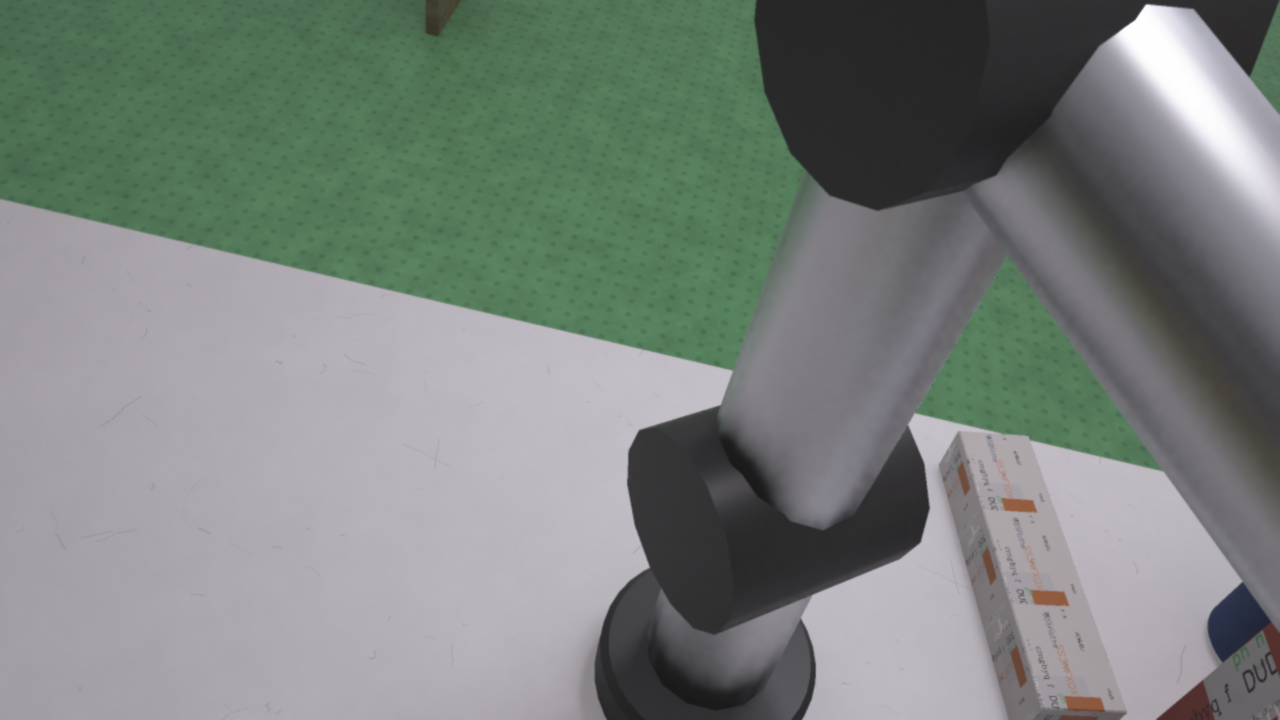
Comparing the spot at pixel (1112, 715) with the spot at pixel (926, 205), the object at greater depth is the spot at pixel (1112, 715).
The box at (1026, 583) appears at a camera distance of 23.2 inches.
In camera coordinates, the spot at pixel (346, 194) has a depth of 78.8 inches.
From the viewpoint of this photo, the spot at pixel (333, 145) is 82.5 inches away.
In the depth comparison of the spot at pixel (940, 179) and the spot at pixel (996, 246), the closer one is the spot at pixel (940, 179).
